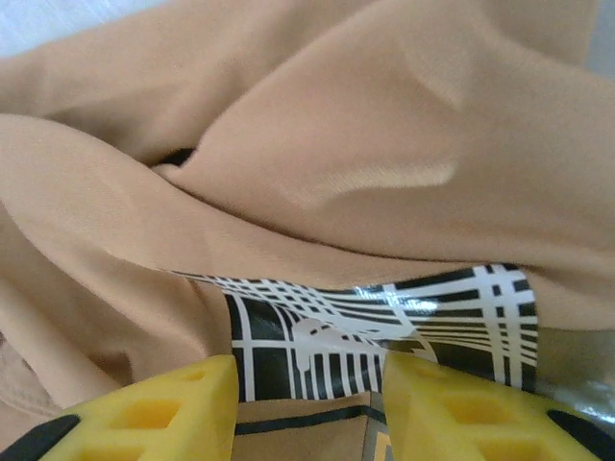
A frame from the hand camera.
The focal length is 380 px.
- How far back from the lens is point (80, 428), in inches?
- The camera is 2.4in from point (80, 428).
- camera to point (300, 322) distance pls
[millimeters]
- It's 100mm away.
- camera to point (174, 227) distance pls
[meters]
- Depth: 0.095m.
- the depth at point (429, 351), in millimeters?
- It's 85mm away.
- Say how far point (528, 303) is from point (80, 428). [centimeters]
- Somewhere around 8.0cm.
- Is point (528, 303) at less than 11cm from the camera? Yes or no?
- yes
